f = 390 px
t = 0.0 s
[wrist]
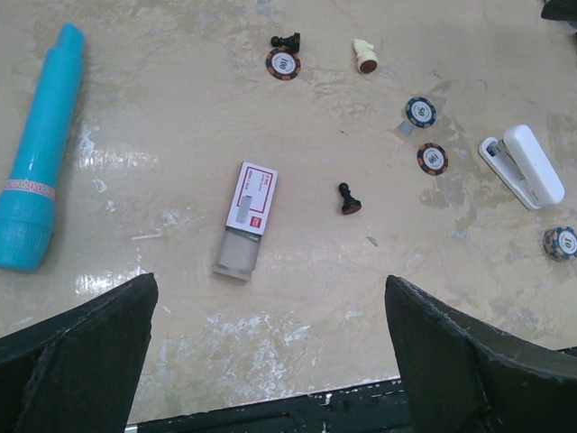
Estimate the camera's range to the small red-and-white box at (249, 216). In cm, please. around 37.2 cm
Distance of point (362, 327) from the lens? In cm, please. around 38.8 cm
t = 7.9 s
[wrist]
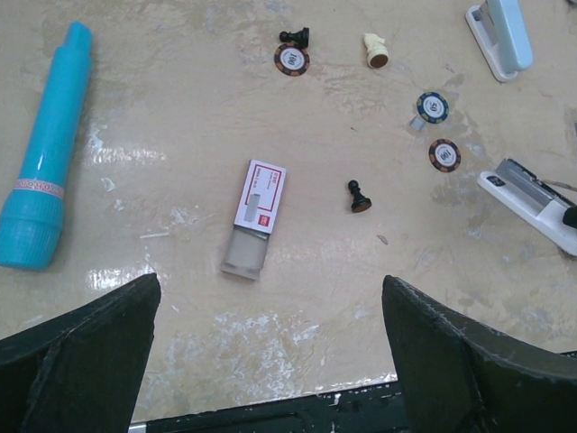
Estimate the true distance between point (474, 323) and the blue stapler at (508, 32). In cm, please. around 47.2 cm
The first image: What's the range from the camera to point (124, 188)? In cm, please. around 36.7 cm
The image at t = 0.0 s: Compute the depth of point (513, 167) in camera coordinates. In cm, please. around 46.5 cm
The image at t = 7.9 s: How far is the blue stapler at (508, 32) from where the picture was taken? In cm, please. around 44.6 cm
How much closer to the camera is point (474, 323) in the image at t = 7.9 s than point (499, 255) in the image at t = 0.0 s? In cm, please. 34.7 cm
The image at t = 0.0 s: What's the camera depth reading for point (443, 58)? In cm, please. around 49.3 cm
